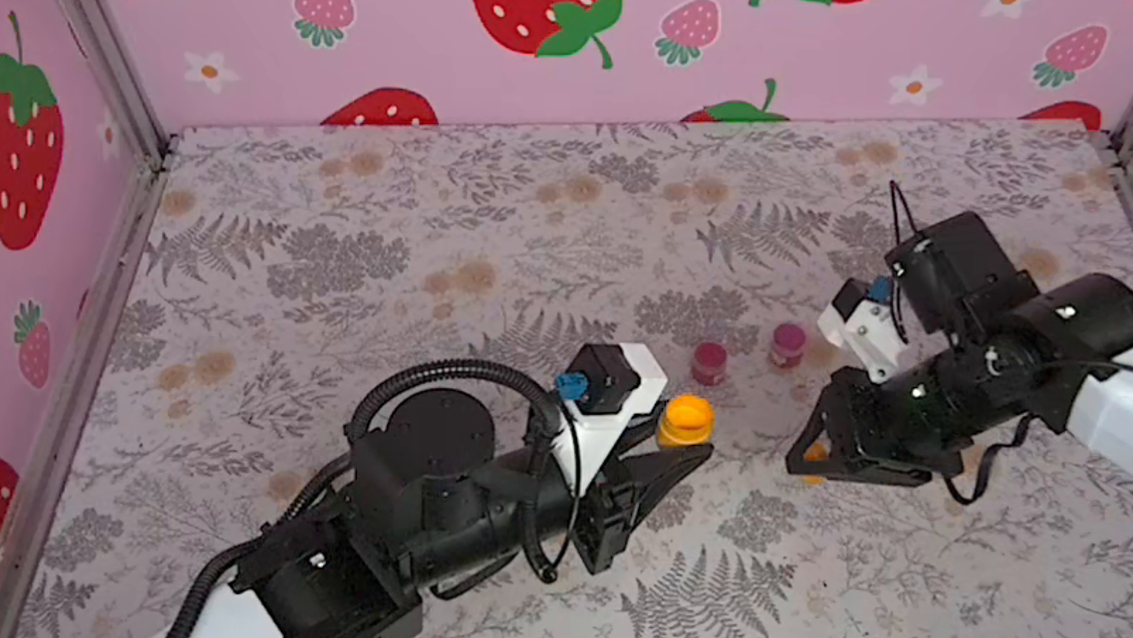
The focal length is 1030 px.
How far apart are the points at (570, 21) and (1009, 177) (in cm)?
54.3
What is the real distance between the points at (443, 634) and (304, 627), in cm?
37.4
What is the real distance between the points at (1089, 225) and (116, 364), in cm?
105.6
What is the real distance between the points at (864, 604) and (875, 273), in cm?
36.4
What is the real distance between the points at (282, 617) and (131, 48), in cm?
83.8
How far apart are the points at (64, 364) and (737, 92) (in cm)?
80.7
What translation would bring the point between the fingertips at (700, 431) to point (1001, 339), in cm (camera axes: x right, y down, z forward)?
15.6, -6.9, -9.8
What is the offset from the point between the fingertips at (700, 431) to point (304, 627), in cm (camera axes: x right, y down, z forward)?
-21.8, 7.3, -14.5
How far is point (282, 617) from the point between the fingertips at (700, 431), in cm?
27.9
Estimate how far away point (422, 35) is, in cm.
117.0
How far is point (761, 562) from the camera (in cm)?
90.5
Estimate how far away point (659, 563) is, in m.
0.911
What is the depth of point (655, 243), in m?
1.144
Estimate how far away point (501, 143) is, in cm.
123.8
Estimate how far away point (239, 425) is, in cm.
99.7
